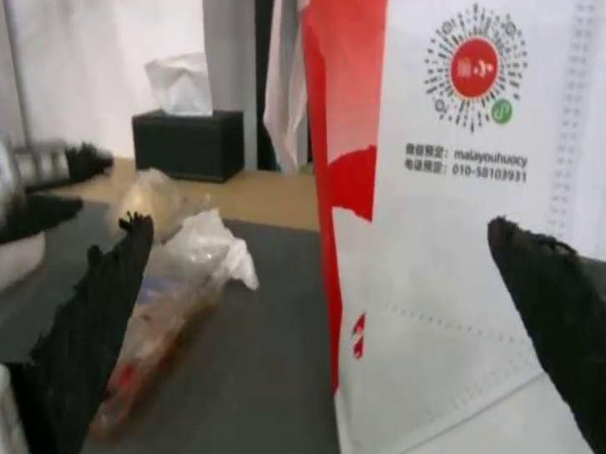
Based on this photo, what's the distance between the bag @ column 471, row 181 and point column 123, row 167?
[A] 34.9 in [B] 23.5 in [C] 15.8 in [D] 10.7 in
[A] 34.9 in
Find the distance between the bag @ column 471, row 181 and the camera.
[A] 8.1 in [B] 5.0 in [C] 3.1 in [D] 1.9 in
[A] 8.1 in
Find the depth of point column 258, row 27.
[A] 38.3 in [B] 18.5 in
[A] 38.3 in
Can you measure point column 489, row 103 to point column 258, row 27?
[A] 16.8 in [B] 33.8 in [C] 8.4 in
[B] 33.8 in
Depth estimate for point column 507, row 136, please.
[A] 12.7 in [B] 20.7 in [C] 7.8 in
[C] 7.8 in
